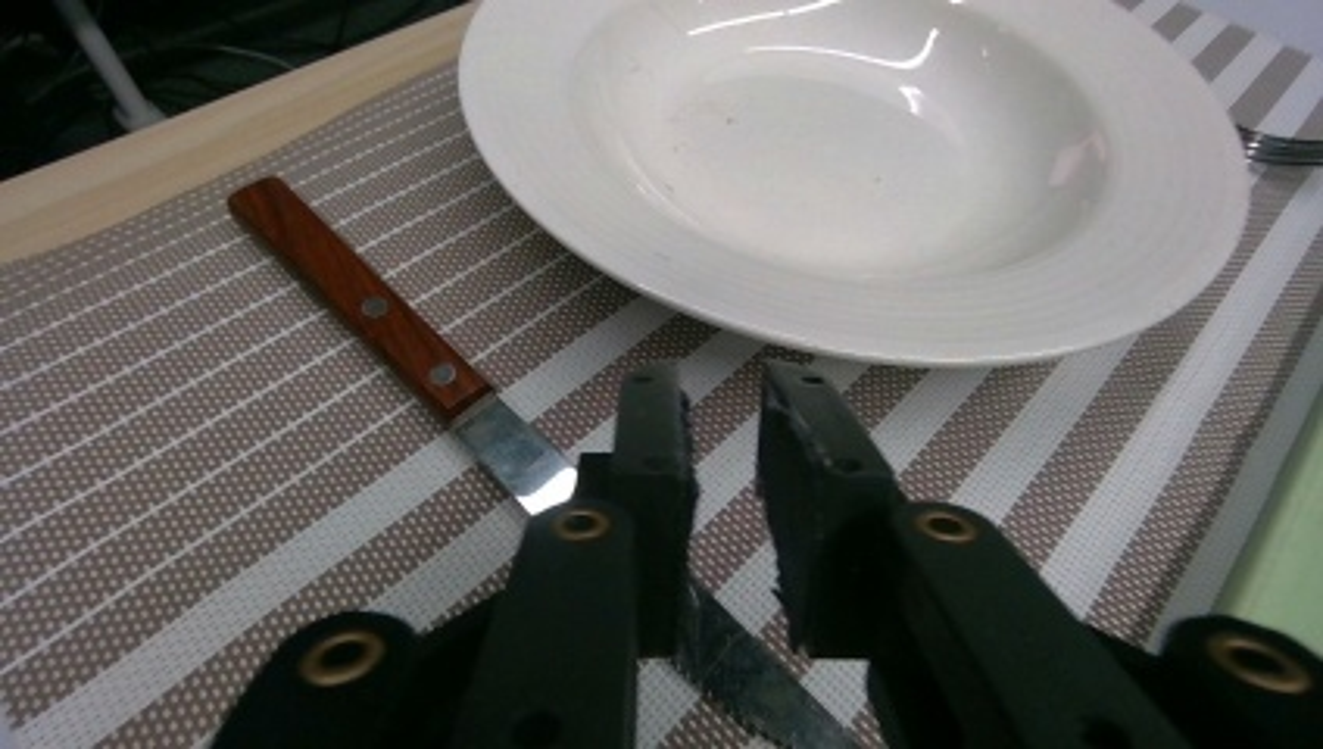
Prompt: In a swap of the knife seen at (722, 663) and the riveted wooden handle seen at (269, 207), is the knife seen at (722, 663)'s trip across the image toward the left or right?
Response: left

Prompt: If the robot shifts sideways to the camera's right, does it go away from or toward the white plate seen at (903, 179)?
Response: toward

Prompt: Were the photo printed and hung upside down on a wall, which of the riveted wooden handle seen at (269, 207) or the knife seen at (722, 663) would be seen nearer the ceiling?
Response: the knife

